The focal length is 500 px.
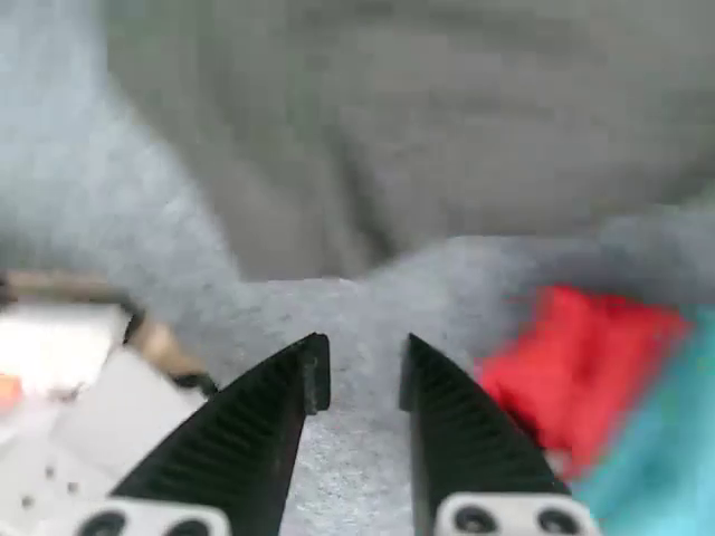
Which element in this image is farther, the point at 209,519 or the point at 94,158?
the point at 94,158

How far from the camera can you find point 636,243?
18.2 cm

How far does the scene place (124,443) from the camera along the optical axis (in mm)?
224

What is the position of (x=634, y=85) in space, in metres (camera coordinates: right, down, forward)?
(0.083, -0.057, 0.157)

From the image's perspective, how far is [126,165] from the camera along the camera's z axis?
0.619 ft

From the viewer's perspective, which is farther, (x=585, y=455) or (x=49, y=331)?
(x=49, y=331)

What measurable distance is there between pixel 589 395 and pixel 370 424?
0.11 meters

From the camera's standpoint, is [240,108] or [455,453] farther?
[240,108]

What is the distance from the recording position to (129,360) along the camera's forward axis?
22.9 cm

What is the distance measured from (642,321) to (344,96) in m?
0.12

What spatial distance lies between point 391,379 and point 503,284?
0.222ft

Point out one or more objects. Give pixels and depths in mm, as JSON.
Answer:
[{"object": "olive shirt", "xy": [425, 112], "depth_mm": 168}]

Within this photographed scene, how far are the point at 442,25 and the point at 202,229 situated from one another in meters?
0.12

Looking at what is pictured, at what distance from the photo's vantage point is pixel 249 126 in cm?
17.6

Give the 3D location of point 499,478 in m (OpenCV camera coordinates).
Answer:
(0.022, 0.035, 0.085)

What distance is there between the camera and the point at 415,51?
15.9 cm

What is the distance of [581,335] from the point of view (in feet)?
0.54

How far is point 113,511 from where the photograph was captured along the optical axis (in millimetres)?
71
